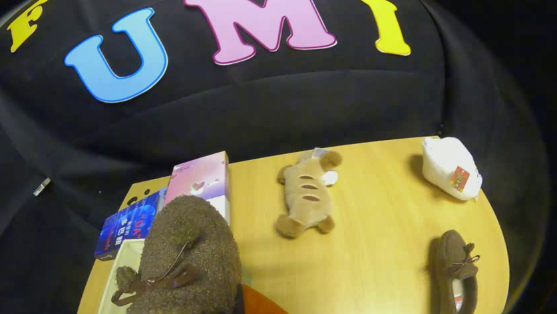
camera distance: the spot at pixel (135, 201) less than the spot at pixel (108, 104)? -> no
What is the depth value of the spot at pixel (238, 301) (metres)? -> 0.095
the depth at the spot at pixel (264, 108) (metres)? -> 0.657
